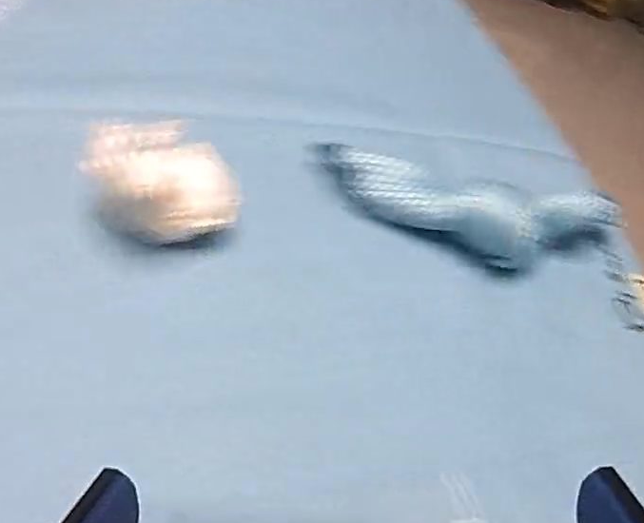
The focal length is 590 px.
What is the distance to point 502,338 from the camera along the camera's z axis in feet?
0.710

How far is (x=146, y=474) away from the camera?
5.95 inches

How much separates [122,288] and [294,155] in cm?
10.4

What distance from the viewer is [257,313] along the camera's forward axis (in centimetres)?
19.8

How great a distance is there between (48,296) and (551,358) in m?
0.187

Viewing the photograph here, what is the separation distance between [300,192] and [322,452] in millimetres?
114

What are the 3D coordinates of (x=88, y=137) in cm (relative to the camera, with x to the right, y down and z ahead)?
(-10.1, -5.5, 23.8)

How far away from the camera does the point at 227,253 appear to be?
0.696 feet

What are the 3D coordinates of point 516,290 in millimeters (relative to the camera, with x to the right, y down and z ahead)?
(81, 11, 236)

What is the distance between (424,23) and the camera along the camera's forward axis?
0.402 m

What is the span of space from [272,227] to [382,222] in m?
0.048

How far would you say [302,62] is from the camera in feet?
1.046

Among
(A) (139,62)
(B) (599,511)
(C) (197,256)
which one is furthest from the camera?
(A) (139,62)

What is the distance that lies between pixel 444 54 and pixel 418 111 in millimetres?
90

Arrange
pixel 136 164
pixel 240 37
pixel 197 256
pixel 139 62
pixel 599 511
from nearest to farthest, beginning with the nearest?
pixel 599 511 < pixel 136 164 < pixel 197 256 < pixel 139 62 < pixel 240 37

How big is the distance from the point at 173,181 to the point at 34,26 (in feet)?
0.623

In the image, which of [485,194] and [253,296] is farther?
[485,194]

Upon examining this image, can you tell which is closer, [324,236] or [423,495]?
[423,495]

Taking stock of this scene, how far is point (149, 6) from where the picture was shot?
1.085 feet

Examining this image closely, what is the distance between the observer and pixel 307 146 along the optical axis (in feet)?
0.873

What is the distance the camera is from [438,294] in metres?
0.223

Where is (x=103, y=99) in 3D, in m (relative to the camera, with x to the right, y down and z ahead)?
(-0.104, -0.078, 0.258)
